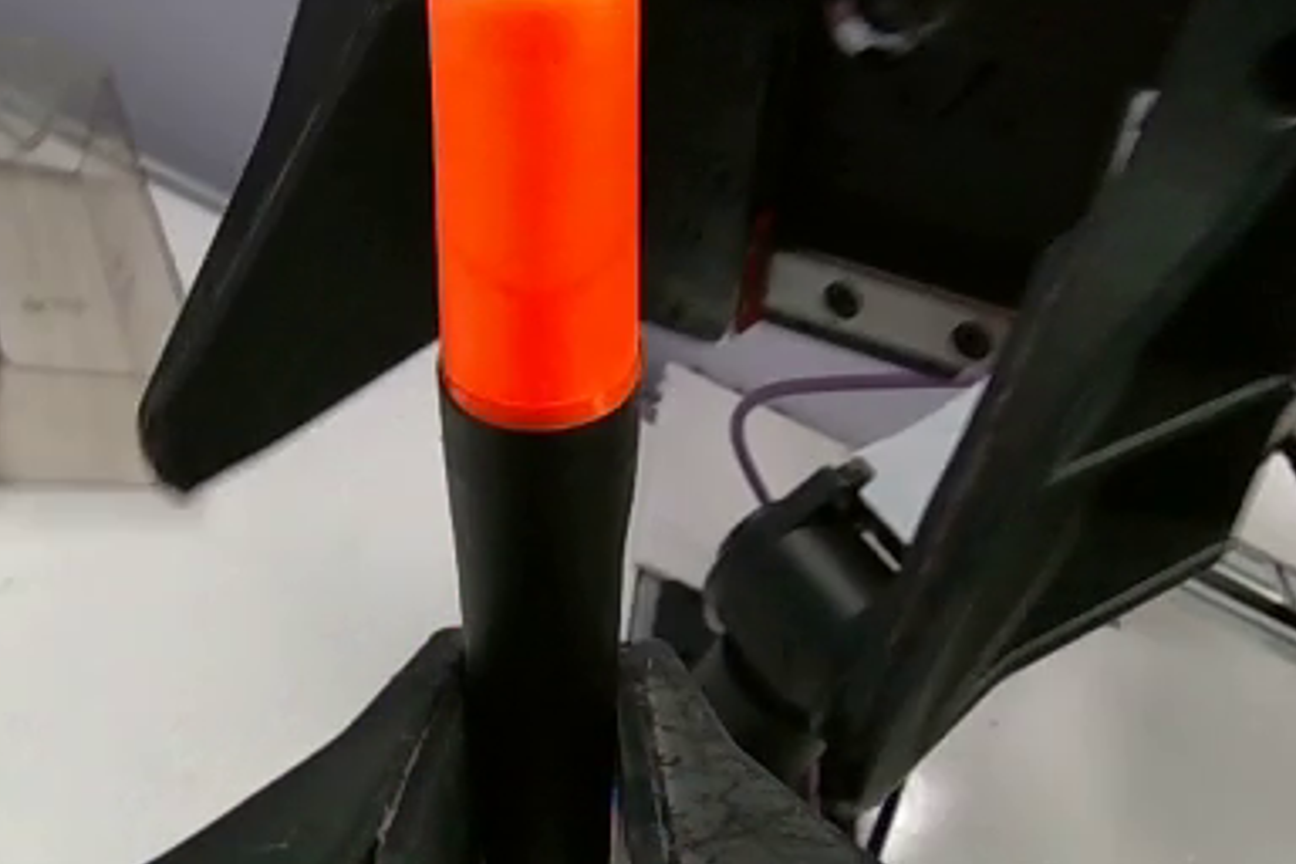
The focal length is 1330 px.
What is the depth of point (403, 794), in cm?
9.7
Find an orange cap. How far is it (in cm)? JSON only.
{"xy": [531, 8], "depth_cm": 8.8}
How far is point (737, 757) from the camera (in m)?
0.104
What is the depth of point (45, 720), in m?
0.443
